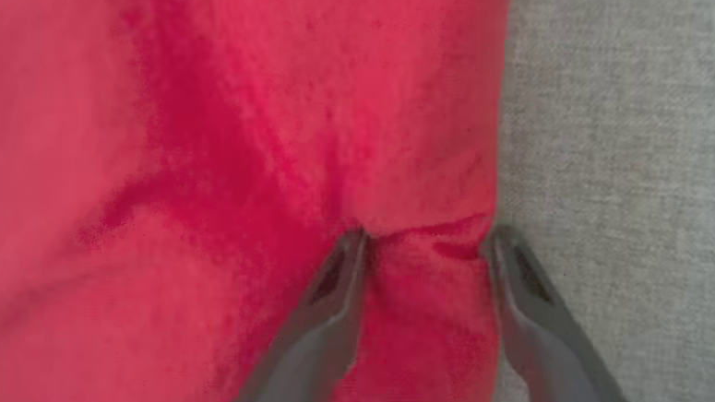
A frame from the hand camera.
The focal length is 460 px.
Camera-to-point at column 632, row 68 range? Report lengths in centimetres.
8.1 cm
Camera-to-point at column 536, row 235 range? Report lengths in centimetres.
9.1 cm
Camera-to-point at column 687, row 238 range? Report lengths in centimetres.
7.7 cm
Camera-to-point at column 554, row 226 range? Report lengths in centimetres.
9.0 cm
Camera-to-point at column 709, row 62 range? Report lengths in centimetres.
7.5 cm
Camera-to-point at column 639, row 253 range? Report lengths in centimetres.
8.1 cm
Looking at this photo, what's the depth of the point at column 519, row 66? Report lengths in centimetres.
9.2 cm
